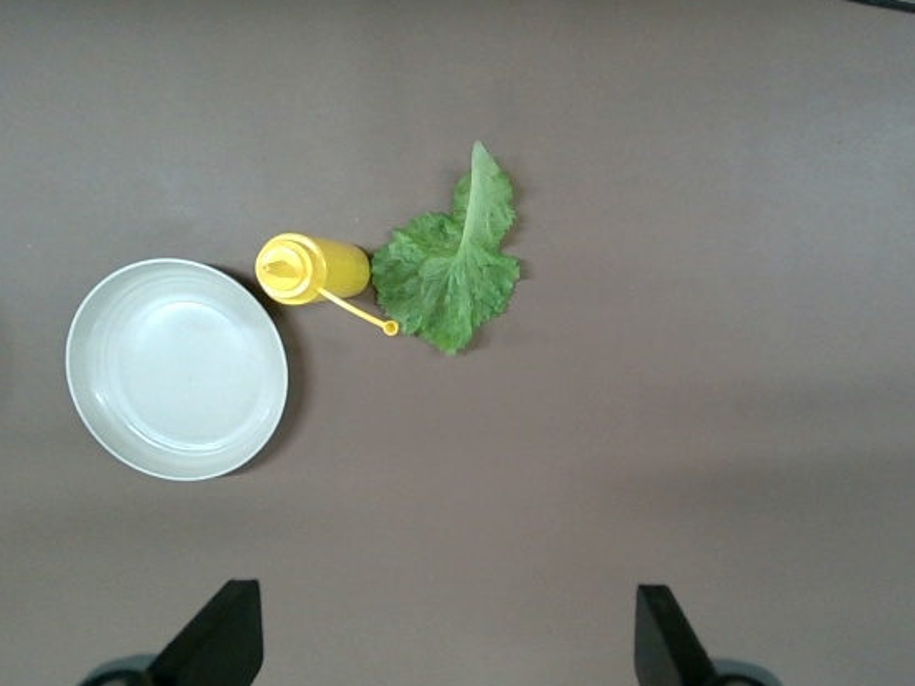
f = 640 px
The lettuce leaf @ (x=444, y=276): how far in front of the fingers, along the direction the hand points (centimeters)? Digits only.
39.6
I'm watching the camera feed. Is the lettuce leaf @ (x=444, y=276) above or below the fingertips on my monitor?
Above
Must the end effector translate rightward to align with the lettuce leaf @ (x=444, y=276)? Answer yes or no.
No
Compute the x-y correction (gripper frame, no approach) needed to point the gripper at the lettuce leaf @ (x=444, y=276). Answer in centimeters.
3.1 to the left, 9.1 up
